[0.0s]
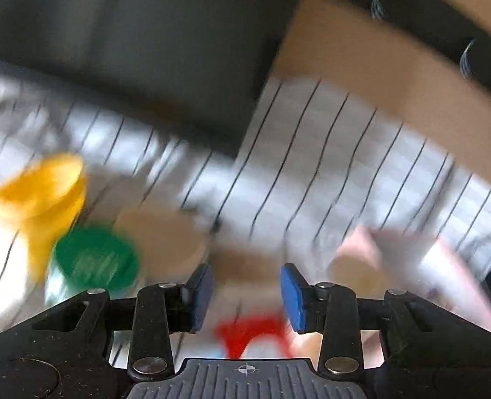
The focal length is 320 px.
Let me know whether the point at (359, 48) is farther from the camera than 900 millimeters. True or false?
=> false
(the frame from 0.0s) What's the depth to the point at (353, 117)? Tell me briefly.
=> The point at (353, 117) is at a depth of 443 millimeters.
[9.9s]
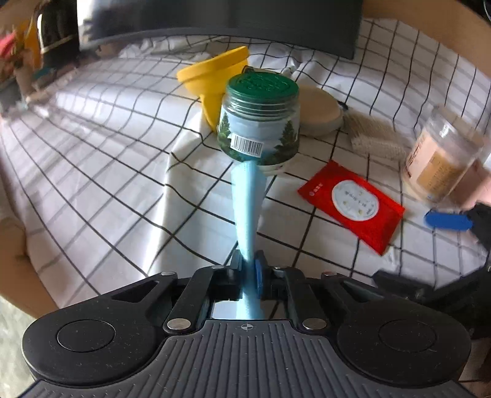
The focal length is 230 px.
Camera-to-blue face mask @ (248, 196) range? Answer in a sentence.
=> The z-distance from the camera to the blue face mask @ (248, 196) is 183 millimeters.
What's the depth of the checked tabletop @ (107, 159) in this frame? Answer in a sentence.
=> From the lens, the checked tabletop @ (107, 159) is about 239 millimeters away.
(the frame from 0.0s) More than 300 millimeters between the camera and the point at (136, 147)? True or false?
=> true
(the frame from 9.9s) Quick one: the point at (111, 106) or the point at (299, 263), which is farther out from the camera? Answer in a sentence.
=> Of the point at (299, 263) and the point at (111, 106), the camera is farther from the point at (111, 106).
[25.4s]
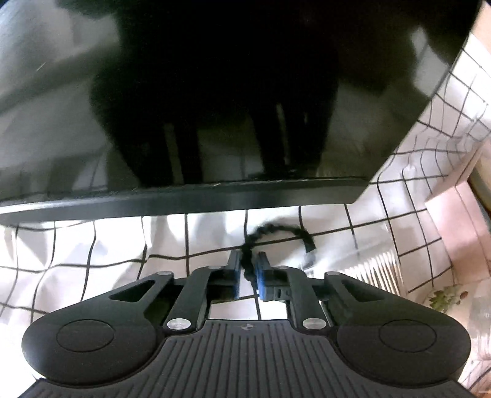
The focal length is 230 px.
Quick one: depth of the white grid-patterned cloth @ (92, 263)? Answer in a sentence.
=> The white grid-patterned cloth @ (92, 263) lies at roughly 124 millimeters from the camera.
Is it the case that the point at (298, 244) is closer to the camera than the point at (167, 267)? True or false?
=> false
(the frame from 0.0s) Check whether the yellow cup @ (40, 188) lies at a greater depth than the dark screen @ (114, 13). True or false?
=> false
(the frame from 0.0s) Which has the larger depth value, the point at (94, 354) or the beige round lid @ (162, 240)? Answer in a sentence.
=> Given the point at (94, 354) and the beige round lid @ (162, 240), the farther one from the lens is the beige round lid @ (162, 240).
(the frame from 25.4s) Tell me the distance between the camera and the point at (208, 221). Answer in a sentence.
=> The photo places the point at (208, 221) at a depth of 158 millimeters.
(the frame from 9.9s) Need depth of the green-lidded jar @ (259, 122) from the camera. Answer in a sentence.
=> The green-lidded jar @ (259, 122) has a depth from the camera of 181 millimeters.
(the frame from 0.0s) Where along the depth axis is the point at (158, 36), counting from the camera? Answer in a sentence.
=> Along the camera's viewing axis, the point at (158, 36) is 293 millimeters out.
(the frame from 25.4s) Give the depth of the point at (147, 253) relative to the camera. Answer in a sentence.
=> Seen from the camera, the point at (147, 253) lies at a depth of 139 millimeters.
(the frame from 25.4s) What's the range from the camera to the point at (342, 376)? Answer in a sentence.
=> In camera coordinates, the point at (342, 376) has a depth of 39 millimeters.
